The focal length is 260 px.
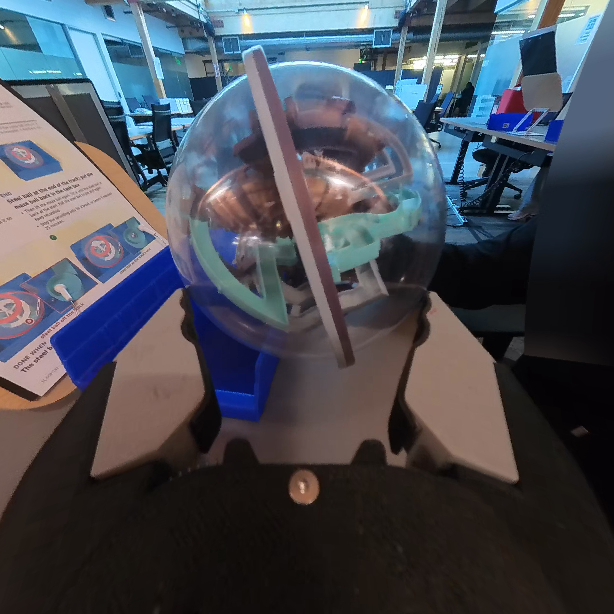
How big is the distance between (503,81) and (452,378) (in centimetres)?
680.7

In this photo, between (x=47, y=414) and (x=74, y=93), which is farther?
(x=74, y=93)

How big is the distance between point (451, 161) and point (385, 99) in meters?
5.758

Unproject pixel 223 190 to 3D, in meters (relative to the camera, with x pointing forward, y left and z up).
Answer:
(0.102, 0.033, 0.047)

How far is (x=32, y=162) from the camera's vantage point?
0.318m

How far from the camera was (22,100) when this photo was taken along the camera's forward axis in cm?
34.2

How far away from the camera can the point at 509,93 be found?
2.406m

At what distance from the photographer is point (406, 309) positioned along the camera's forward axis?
119mm

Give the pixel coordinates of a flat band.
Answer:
(292, 206)

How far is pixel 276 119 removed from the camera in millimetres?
81

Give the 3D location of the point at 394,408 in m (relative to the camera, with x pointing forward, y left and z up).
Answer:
(0.077, -0.026, -0.031)

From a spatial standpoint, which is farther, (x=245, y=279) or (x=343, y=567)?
(x=245, y=279)

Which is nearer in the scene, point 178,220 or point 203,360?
point 203,360

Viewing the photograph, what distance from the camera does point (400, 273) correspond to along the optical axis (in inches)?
4.30

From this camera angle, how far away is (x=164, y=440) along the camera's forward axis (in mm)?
61

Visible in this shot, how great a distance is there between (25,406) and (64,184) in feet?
0.910

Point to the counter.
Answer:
[299,398]

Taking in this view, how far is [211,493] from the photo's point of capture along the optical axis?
4.9cm

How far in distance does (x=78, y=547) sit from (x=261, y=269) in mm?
83
